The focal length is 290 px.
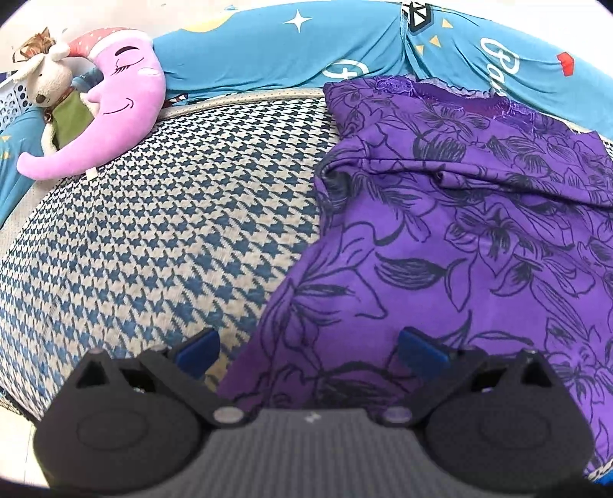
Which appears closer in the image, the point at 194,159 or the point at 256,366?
the point at 256,366

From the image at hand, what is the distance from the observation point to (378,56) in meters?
0.373

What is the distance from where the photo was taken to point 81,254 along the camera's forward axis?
23.1 cm

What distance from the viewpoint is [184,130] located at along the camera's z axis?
0.376 m

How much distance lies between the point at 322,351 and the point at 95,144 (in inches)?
17.16

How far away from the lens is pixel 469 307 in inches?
6.59

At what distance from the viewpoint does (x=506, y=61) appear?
320 millimetres

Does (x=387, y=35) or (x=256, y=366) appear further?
(x=387, y=35)

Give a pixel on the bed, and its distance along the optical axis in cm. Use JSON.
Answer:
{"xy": [161, 238], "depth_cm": 24.2}

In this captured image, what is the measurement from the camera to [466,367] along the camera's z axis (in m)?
0.077

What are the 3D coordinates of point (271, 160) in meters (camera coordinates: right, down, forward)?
(-0.045, -0.113, 0.297)

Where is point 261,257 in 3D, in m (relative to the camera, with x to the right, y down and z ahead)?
(-0.039, -0.005, 0.215)

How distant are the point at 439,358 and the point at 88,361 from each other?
0.412 feet

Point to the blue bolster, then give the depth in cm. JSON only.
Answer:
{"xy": [268, 50], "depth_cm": 38.8}

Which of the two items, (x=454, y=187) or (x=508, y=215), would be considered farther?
(x=454, y=187)

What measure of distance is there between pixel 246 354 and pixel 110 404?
0.332 feet

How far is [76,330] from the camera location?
177 mm

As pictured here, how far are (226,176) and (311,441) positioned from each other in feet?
0.935

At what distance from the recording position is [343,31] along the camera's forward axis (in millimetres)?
355

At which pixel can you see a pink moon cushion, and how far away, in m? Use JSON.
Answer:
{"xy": [111, 104], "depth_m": 0.313}
